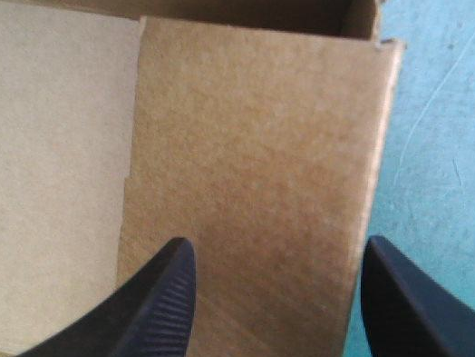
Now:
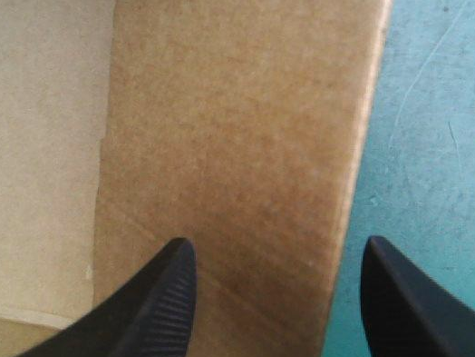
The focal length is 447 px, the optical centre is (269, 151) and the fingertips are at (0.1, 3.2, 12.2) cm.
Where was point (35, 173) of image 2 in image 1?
[46, 210]
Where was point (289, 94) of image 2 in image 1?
[303, 144]
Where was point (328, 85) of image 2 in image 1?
[340, 138]
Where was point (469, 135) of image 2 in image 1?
[474, 173]
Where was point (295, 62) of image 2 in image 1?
[309, 114]
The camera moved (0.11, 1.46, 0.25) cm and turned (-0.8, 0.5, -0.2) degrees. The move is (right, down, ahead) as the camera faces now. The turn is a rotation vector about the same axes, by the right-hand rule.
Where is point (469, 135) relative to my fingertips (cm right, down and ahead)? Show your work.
Match in image 1: (474, 173)
Lens distortion: small
Without the rotation = (474, 173) rotated by (0.8, -0.5, 0.2) degrees = (469, 167)
Parallax in y = 167 - 135 = 32 px
Pixels from centre = 167 - 151 = 16 px
Depth = (focal length * move down - pixels from centre * move ahead) / parallax = (447 * 1.46 - 16 * 0.25) / 32 = (652.62 - 4) / 32 = 648.62 / 32 = 20.3 cm
Right of the camera = (x - centre x) * depth / focal length = (469 - 269) * 20.3 / 447 = 9.1 cm
Down from the camera = (y - centre y) * depth / focal length = (135 - 151) * 20.3 / 447 = -0.7 cm
From the fingertips = (right, down, depth) - fingertips = (9.1, -0.7, 20.3) - (0.1, 3.2, 12.2) = (9.0, -3.9, 8.1) cm
Between the fingers? no
